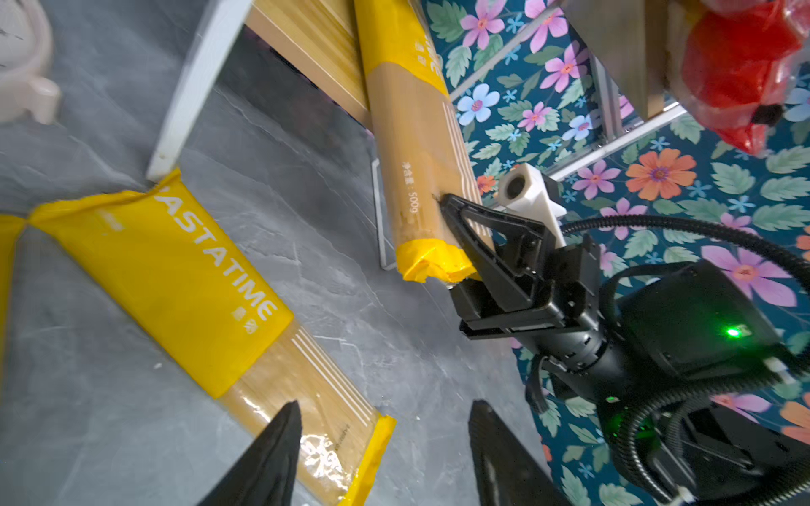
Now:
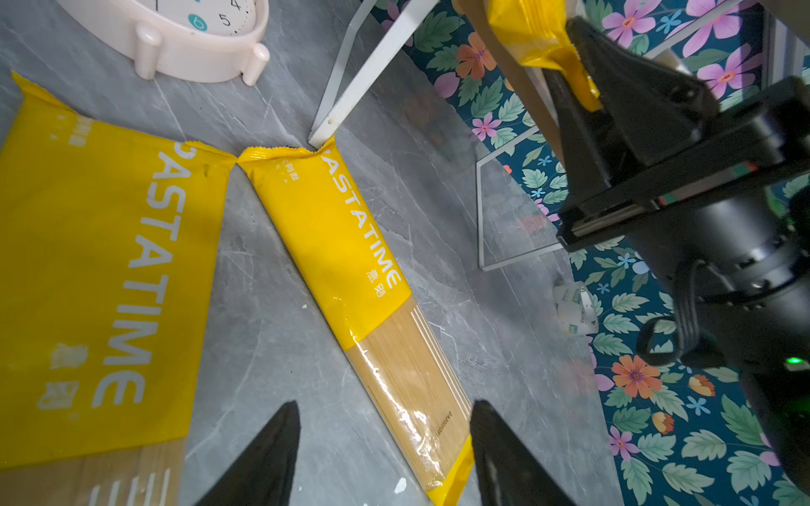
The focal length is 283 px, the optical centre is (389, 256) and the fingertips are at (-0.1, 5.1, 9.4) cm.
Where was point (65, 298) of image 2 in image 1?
out of view
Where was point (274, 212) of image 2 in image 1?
[96, 271]
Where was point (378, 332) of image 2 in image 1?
[254, 369]
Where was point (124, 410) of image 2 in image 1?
out of view
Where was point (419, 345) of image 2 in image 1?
[305, 369]
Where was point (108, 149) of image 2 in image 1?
out of view
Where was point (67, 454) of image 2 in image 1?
out of view
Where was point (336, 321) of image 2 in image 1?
[200, 372]
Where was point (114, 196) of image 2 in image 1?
out of view
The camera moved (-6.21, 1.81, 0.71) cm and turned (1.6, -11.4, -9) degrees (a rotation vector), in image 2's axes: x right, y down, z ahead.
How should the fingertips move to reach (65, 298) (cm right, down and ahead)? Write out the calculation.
In image 1: out of view, so can't triangulate
Depth ≈ 11.3 cm
Right of the camera = (x − centre x) × depth / focal length = (65 − 389) × 11.3 / 283 = -12.9 cm
Down from the camera = (y − centre y) × depth / focal length = (298 − 256) × 11.3 / 283 = 1.7 cm
From the fingertips = (right, down, depth) − fingertips = (-12.9, 1.7, 11.3) − (-0.1, 5.1, 9.4) = (-12.8, -3.4, 1.9) cm
Would the fingertips close on that exact spot? no
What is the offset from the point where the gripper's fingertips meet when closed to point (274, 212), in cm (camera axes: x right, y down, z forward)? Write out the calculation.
In image 1: (96, 271)
Lens distortion: small
Without the rotation = (96, 271) rotated by (-1.6, 11.4, 9) degrees = (194, 241)
Disparity in x = 194 − 274 = -80 px
Pixels from centre = 194 − 389 = -195 px
Depth = (focal length × move right − pixels from centre × move ahead) / disparity = (283 × (-6.21) − (-195) × 0.71) / (-80) = (-1757.43 − (-138.45)) / (-80) = -1618.98 / (-80) = 20.2 cm
Right of the camera ≈ -8.2 cm
Down from the camera ≈ -2.9 cm
From the fingertips = (right, down, depth) − fingertips = (-8.2, -2.9, 20.2) − (-0.1, 5.1, 9.4) = (-8.1, -8.0, 10.8) cm
Would the fingertips close on that exact spot? no
